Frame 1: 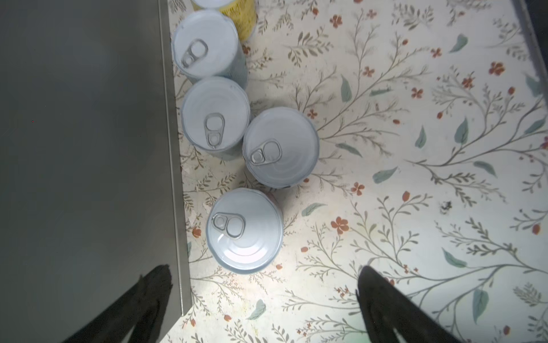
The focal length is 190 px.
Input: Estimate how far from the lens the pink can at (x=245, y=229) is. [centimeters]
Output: It's 18.2 cm away.
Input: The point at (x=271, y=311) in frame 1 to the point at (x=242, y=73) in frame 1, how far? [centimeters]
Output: About 27.1 cm apart.
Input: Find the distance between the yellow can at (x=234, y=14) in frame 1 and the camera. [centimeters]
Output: Close to 22.6 cm.
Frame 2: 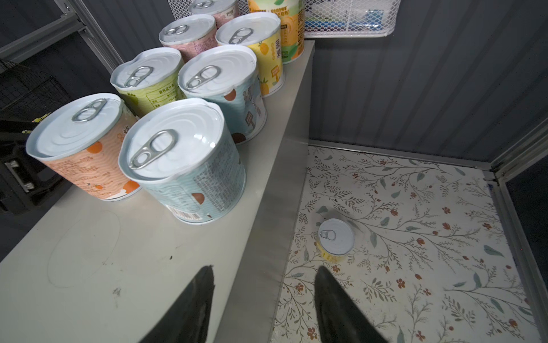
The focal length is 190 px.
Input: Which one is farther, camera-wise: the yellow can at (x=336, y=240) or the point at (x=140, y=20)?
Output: The point at (x=140, y=20) is the more distant one.
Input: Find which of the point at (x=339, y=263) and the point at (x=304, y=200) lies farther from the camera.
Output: It would be the point at (x=304, y=200).
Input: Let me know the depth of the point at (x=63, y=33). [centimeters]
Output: About 53.9 cm.
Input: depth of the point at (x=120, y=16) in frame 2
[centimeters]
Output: Depth: 54.8 cm.
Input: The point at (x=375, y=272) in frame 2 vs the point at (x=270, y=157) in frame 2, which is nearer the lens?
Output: Should be the point at (x=270, y=157) in frame 2.
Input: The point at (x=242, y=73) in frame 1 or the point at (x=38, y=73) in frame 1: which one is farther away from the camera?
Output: The point at (x=242, y=73) in frame 1.
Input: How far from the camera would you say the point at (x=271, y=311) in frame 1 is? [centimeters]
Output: Approximately 22.8 cm.
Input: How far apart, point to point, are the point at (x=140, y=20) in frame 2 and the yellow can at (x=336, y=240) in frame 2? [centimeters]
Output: I get 74.6 cm.
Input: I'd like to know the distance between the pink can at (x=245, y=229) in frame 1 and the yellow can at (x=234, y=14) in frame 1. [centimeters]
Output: That's roughly 22.7 cm.
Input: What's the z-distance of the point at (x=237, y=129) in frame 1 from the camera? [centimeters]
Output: I'd estimate 19.6 cm.
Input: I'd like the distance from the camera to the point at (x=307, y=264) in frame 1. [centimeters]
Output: It's 23.0 cm away.
